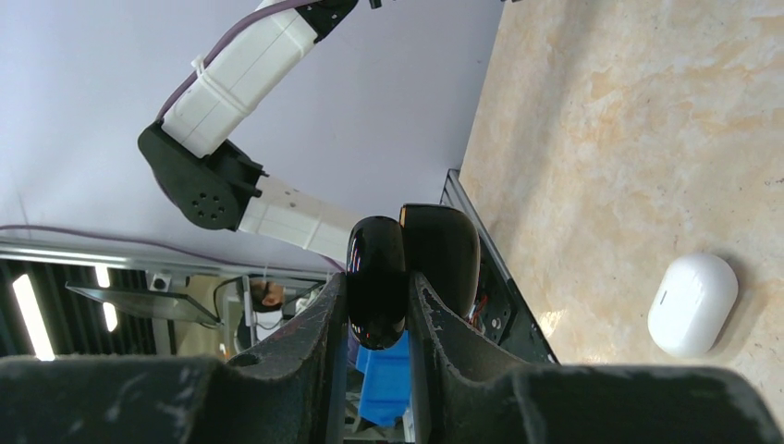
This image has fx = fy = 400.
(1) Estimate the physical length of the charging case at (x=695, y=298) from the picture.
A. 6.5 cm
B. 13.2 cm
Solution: A. 6.5 cm
